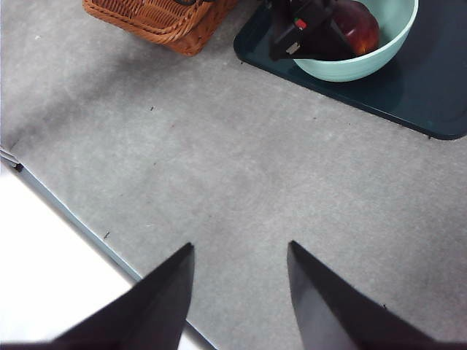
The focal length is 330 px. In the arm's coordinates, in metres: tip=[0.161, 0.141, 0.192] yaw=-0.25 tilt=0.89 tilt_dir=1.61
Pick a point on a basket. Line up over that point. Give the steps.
Basket: at (184, 28)
Spot straight below the gripper: (310, 302)
Error right in the image ≈ -0.097 m
Error up in the image ≈ 0.268 m
Image right, in the arm's axes = (cos(yaw), sin(yaw)) = (cos(-0.25), sin(-0.25)) = (0.969, -0.247)
Image up, in the arm's axes = (-sin(yaw), cos(yaw)) = (0.247, 0.969)
Move = error right × image right + error up × image up = -0.097 × (0.969, -0.247) + 0.268 × (0.247, 0.969) = (-0.028, 0.284) m
New position = tip + move = (0.161, 0.141) + (-0.028, 0.284) = (0.133, 0.425) m
Length of the move = √((-0.028)² + 0.284²) = 0.285 m
Lined up before the move (within 0.02 m)? 0.285 ≥ 0.02, so no
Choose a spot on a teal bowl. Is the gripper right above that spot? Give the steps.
Teal bowl: at (396, 14)
Spot straight below the gripper: (310, 302)
Error right in the image ≈ 0.109 m
Error up in the image ≈ 0.244 m
Image right, in the arm's axes = (cos(yaw), sin(yaw)) = (cos(-0.25), sin(-0.25)) = (0.969, -0.247)
Image up, in the arm's axes = (-sin(yaw), cos(yaw)) = (0.247, 0.969)
Move = error right × image right + error up × image up = 0.109 × (0.969, -0.247) + 0.244 × (0.247, 0.969) = (0.166, 0.210) m
New position = tip + move = (0.161, 0.141) + (0.166, 0.210) = (0.327, 0.351) m
Length of the move = √(0.166² + 0.210²) = 0.268 m
Lined up (within 0.02 m)? 0.268 ≥ 0.02, so no
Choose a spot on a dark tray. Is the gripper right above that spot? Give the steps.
Dark tray: at (419, 91)
Spot straight below the gripper: (310, 302)
Error right in the image ≈ 0.118 m
Error up in the image ≈ 0.179 m
Image right, in the arm's axes = (cos(yaw), sin(yaw)) = (cos(-0.25), sin(-0.25)) = (0.969, -0.247)
Image up, in the arm's axes = (-sin(yaw), cos(yaw)) = (0.247, 0.969)
Move = error right × image right + error up × image up = 0.118 × (0.969, -0.247) + 0.179 × (0.247, 0.969) = (0.159, 0.144) m
New position = tip + move = (0.161, 0.141) + (0.159, 0.144) = (0.320, 0.285) m
Length of the move = √(0.159² + 0.144²) = 0.215 m
Lined up (within 0.02 m)? 0.215 ≥ 0.02, so no
